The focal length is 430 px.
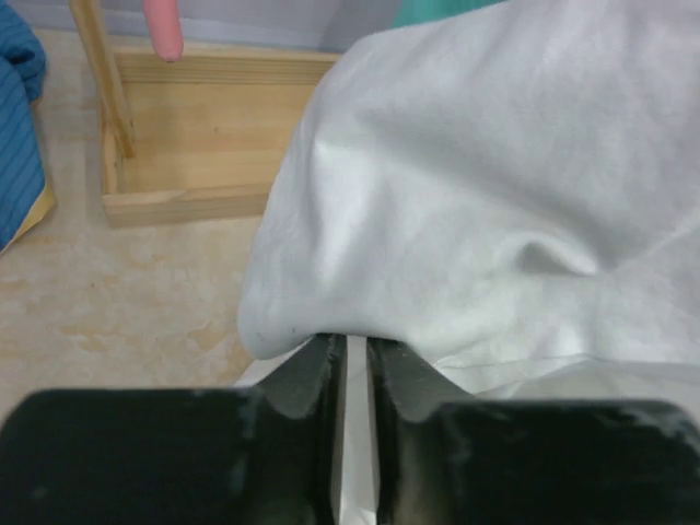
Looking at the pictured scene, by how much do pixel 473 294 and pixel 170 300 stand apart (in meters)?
0.433

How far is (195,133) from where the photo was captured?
574mm

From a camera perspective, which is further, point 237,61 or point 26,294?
point 237,61

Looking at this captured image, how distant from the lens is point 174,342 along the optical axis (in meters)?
0.465

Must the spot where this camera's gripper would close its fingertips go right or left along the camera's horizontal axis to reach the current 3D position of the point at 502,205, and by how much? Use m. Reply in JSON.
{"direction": "right", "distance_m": 0.044}

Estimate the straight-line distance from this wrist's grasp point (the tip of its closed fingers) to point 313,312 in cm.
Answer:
3.1

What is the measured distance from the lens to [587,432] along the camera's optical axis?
32 mm

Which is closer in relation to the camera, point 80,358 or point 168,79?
point 80,358

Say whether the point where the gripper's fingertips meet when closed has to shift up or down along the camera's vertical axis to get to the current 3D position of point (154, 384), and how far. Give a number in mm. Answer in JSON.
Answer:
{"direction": "down", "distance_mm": 107}

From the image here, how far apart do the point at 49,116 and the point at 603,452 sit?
668mm

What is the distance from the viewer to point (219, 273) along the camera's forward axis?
0.510 metres

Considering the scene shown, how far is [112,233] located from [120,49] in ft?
0.816

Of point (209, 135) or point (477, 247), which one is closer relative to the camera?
point (477, 247)

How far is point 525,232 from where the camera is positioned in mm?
130

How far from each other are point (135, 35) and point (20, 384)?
514 millimetres

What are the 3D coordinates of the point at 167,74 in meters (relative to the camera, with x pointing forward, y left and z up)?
(0.585, 0.260, 0.260)

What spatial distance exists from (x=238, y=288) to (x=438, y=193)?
417 mm

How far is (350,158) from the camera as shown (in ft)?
0.435

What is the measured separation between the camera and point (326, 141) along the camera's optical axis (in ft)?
0.437

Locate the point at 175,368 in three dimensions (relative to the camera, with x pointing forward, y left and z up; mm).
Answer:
(455, 193, -112)

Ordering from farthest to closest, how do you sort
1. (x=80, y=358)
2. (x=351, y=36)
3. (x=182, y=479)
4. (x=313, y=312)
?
(x=351, y=36), (x=80, y=358), (x=313, y=312), (x=182, y=479)

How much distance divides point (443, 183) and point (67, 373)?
454 millimetres

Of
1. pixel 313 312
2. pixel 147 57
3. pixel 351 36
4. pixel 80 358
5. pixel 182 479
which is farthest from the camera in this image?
pixel 351 36

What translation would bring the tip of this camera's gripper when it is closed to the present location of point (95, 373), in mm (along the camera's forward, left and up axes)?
(283, 267, -93)

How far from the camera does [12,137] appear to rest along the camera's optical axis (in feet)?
1.460

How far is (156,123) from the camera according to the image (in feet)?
1.853

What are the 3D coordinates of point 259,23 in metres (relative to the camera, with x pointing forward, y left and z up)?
(0.689, 0.156, 0.390)
